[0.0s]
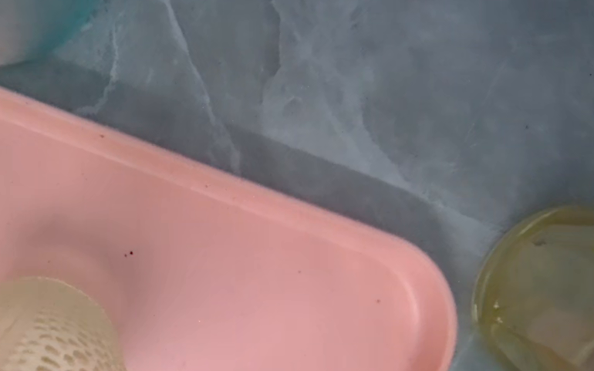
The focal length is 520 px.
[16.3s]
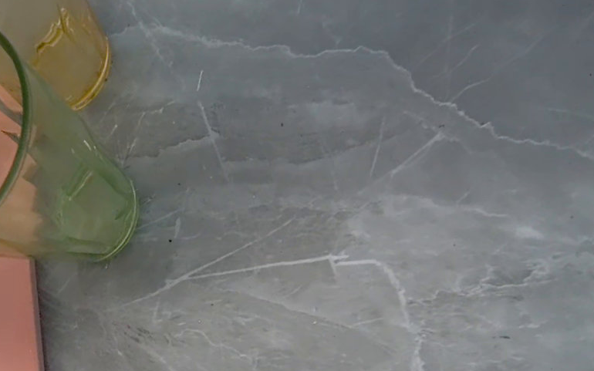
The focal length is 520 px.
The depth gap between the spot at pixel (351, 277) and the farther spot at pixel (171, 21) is 4.7cm.
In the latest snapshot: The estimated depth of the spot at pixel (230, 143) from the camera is 30.9cm.
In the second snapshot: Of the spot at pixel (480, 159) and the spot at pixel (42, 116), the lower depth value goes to the spot at pixel (42, 116).
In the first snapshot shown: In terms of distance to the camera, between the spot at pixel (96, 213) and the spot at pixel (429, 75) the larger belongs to the spot at pixel (429, 75).
